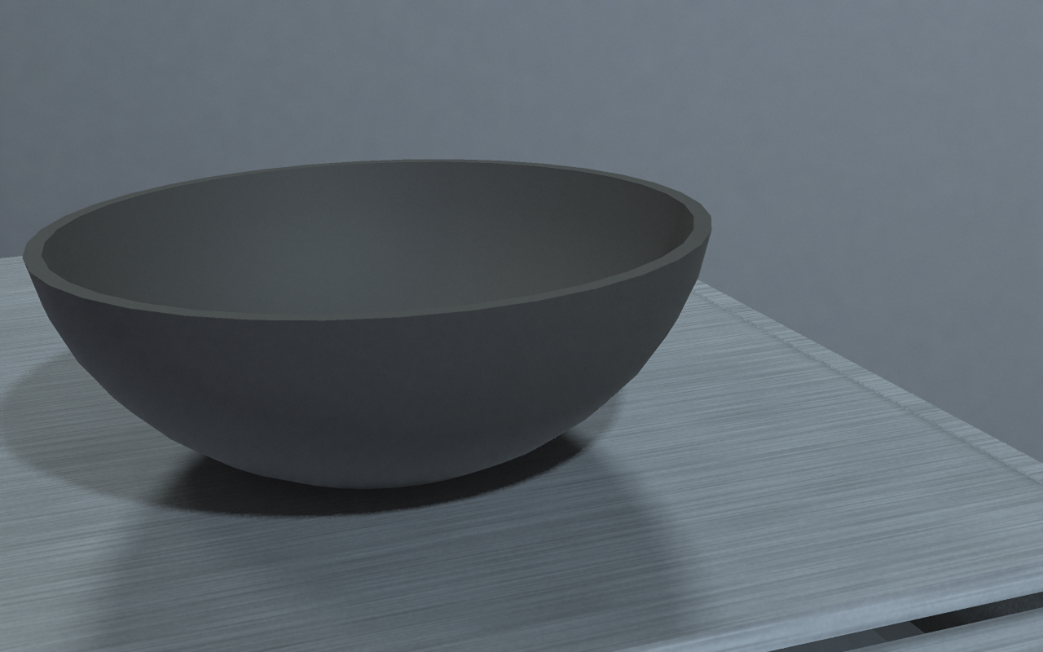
distance from camera to the bowl at x=367, y=259 (m): 0.3
the surface at x=574, y=29 depth value (m): 2.7
the surface at x=302, y=418 vs the surface at x=681, y=180 nearer: surface at x=302, y=418
the surface at x=463, y=210 range from camera (m): 0.3
